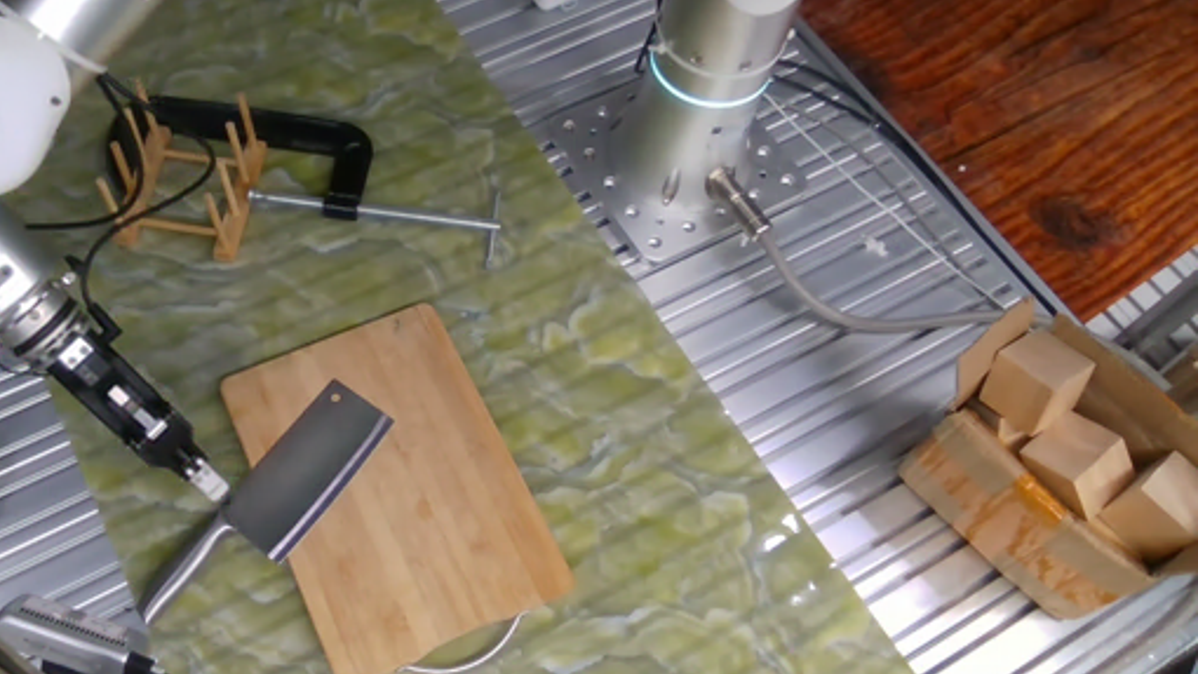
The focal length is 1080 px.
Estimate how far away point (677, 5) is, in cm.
101.5
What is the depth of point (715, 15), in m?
0.98
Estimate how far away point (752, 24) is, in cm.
98.4
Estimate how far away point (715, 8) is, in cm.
97.7
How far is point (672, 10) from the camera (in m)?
1.03
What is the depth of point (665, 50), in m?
1.06
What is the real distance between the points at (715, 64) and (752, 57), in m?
0.04
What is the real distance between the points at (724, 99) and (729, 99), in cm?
0.5
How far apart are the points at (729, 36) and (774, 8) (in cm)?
4.6
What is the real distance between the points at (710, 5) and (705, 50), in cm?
5.2
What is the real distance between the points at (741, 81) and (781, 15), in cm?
8.1
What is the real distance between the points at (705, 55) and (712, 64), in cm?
1.3
